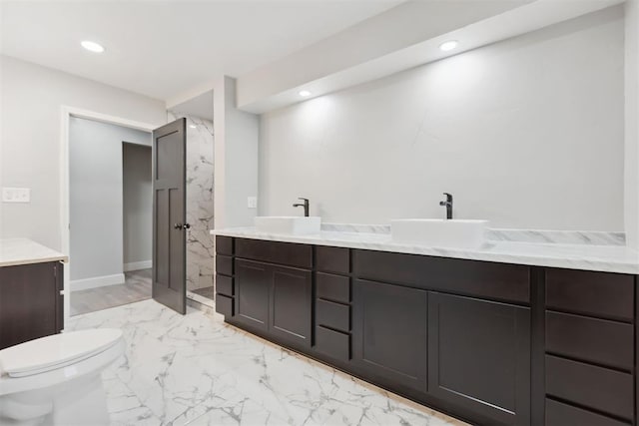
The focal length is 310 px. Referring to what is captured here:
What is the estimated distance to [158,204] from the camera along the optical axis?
3553 millimetres

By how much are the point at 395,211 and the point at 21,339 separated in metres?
2.38

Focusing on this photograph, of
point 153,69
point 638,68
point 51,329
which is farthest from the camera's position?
point 153,69

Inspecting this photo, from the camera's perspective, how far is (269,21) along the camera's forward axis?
7.14 feet

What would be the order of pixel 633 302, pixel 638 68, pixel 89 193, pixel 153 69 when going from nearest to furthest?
pixel 633 302, pixel 638 68, pixel 153 69, pixel 89 193

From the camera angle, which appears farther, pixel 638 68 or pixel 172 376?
pixel 172 376

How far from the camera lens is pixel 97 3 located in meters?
1.98

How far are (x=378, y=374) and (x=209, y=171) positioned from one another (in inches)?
130

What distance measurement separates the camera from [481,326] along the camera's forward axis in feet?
4.78

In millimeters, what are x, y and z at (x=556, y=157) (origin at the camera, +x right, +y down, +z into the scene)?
(1332, -314, 1717)

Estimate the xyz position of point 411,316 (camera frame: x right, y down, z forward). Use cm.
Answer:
(50, 57, 166)

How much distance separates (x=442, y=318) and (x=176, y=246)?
107 inches

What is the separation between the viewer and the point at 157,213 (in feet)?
11.7

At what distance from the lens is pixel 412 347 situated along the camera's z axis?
5.45ft

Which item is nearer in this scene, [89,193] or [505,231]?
[505,231]

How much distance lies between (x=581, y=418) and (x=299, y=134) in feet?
8.74

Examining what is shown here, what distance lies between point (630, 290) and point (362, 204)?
5.33 ft

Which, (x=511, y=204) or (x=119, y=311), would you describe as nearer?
(x=511, y=204)

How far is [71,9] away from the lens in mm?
2041

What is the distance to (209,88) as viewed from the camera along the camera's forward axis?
126 inches

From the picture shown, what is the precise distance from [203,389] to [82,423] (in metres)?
0.62

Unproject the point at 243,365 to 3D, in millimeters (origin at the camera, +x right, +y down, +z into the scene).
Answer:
(-537, 1073, 2146)

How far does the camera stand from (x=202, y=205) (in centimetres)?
401
